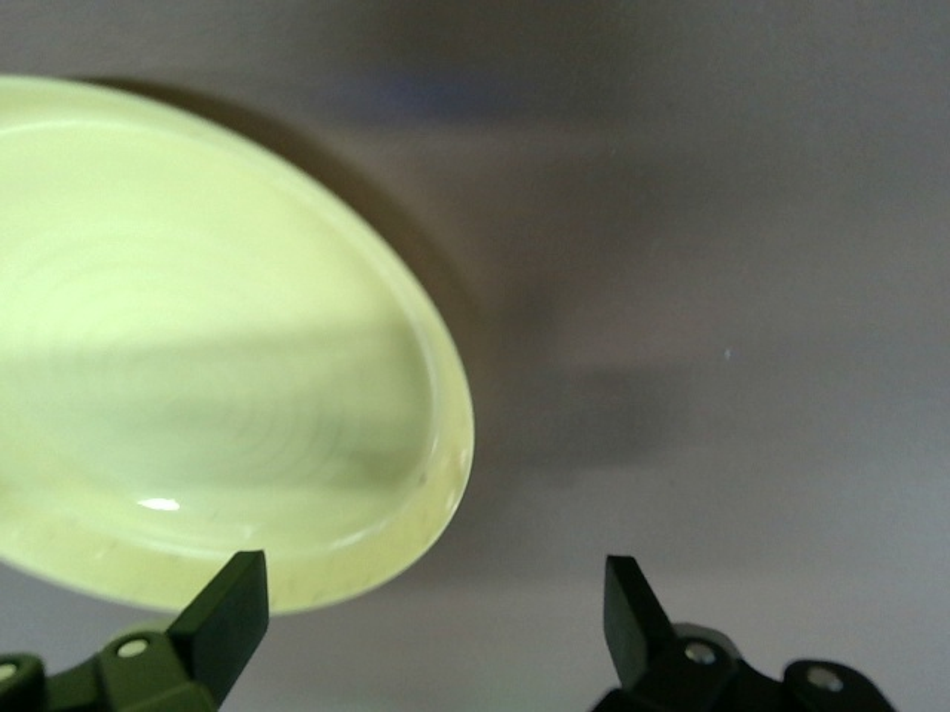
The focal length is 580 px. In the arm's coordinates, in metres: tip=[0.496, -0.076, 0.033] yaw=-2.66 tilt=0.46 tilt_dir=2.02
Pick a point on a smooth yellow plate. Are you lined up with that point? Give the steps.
Smooth yellow plate: at (232, 377)
Spot straight below the gripper: (445, 488)
Error right in the image ≈ -0.064 m
Error up in the image ≈ 0.039 m
Image right, in the arm's axes = (cos(yaw), sin(yaw)) = (cos(-2.66), sin(-2.66)) = (-0.886, -0.463)
Image up, in the arm's axes = (-sin(yaw), cos(yaw)) = (0.463, -0.886)
Move = error right × image right + error up × image up = -0.064 × (-0.886, -0.463) + 0.039 × (0.463, -0.886) = (0.075, -0.005) m
New position = tip + move = (0.496, -0.076) + (0.075, -0.005) = (0.571, -0.081) m
Length of the move = √(0.075² + (-0.005)²) = 0.075 m
Lined up (within 0.02 m)? 0.075 ≥ 0.02, so no
